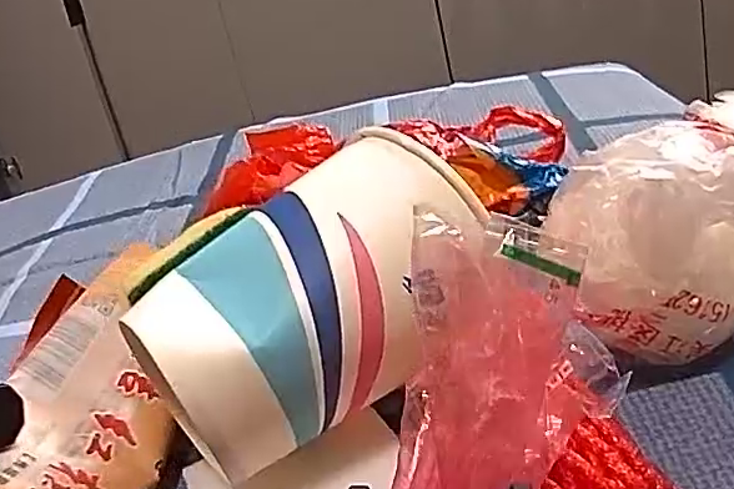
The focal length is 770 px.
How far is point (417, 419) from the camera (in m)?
0.125
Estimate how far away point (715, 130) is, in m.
0.217
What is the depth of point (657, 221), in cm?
20.7
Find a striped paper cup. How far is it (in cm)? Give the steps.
Position in the image: (286, 326)
Opposite edges: (172, 409), (471, 192)
Size in the image = sqrt((471 - 172)^2 + (409 - 192)^2) = 369 px
Physical size: about 8.8 cm
Distance from the camera = focal length * physical size / size in the image = 770 * 8.8 / 369 = 18.4 cm
